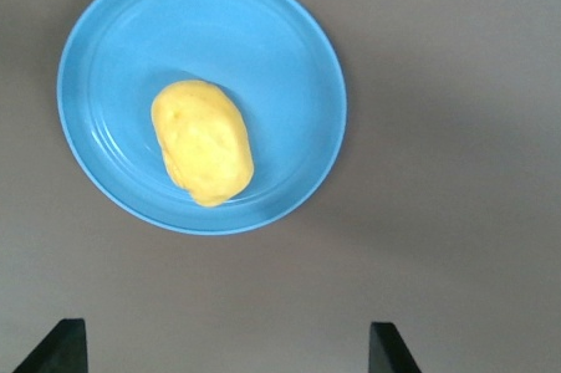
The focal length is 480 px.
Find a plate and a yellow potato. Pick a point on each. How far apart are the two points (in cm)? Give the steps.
Plate: pixel (209, 21), depth ~ 31.8 cm
Yellow potato: pixel (202, 133), depth ~ 31.0 cm
Difference in the image plane ~ 7.5 cm
Depth difference = 31.8 - 31.0 = 0.8 cm
Distance = sqrt(difference in the image plane**2 + depth difference**2) = sqrt(7.5**2 + 0.8**2) = 7.5 cm
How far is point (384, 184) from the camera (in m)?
0.374
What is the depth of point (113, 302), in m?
0.432
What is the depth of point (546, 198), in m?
0.376
